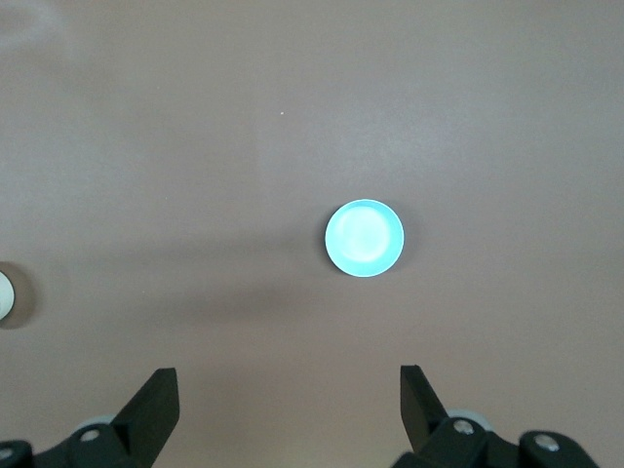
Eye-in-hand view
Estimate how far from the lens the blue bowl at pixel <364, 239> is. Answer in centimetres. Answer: I'd estimate 60.8 cm.
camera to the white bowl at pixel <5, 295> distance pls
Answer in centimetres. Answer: That's 61.2 cm.
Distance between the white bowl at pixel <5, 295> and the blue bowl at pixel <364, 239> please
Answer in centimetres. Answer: Straight line: 59.3 cm.
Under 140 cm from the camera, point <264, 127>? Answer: yes
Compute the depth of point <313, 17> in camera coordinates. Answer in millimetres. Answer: 573 mm from the camera.
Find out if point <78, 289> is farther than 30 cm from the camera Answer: yes
